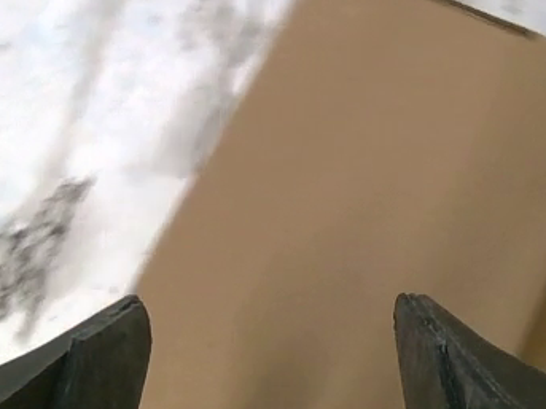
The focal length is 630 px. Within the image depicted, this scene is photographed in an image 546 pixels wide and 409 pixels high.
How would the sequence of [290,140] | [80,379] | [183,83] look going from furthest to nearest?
[183,83], [290,140], [80,379]

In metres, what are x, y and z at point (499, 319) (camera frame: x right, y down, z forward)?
(0.077, 0.039, 0.207)

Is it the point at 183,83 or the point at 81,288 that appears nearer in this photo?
the point at 81,288

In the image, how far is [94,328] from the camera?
0.118 metres

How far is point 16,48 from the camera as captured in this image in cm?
30.0

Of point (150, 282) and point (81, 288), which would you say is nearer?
point (150, 282)

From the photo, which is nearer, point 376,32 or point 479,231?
point 479,231

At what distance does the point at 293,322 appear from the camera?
0.216 metres

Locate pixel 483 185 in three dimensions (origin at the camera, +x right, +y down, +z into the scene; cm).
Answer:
(7.6, -0.7, 22.1)

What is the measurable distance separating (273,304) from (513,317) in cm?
8.2

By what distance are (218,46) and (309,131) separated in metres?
0.078

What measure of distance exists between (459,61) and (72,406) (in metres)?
0.192

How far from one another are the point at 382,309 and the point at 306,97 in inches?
3.34

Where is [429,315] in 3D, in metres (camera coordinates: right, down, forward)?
(0.031, 0.022, 0.123)

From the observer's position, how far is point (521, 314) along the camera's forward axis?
207 millimetres

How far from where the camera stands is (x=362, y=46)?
0.243 metres

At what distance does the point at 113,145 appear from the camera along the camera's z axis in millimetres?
279

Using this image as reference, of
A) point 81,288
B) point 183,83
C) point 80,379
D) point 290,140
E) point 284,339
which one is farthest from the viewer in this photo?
point 183,83

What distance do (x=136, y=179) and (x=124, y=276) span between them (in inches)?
1.68

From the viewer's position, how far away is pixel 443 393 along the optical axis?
10.2cm

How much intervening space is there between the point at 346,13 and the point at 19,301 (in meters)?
0.178

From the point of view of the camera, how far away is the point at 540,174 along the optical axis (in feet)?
0.722

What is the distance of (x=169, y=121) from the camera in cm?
27.9
